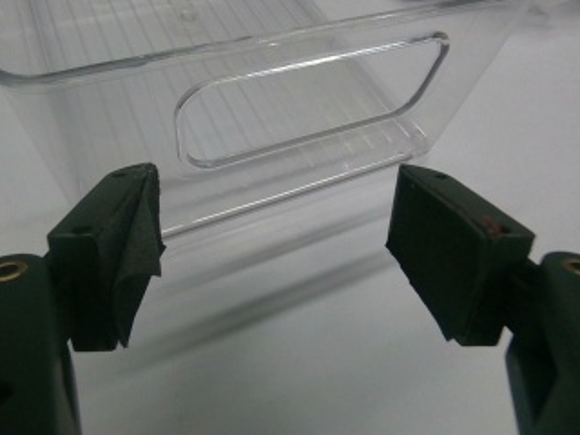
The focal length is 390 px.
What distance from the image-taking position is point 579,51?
10.22 inches

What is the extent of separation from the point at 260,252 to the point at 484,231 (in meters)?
0.087

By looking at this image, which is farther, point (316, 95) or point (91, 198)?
point (316, 95)

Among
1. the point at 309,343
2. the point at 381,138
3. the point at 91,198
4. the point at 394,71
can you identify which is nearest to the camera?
the point at 91,198

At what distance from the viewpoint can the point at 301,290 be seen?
0.478 ft

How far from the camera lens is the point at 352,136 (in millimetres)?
189

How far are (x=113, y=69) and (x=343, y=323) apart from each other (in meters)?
0.109

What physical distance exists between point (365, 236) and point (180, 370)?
0.087 meters

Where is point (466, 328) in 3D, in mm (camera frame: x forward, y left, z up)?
(85, -37, -23)

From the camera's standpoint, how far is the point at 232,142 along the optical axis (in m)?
0.174

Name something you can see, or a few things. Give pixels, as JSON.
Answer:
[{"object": "clear plastic bin", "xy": [236, 109]}]

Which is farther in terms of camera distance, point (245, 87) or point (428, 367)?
point (245, 87)

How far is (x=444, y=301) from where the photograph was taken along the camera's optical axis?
91mm

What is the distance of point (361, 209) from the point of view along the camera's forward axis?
0.169 m

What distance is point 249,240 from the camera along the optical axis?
0.153 meters

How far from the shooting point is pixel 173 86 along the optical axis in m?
0.089

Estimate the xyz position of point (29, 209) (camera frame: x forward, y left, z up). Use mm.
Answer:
(142, 100, 3)

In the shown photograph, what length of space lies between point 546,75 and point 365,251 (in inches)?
6.86
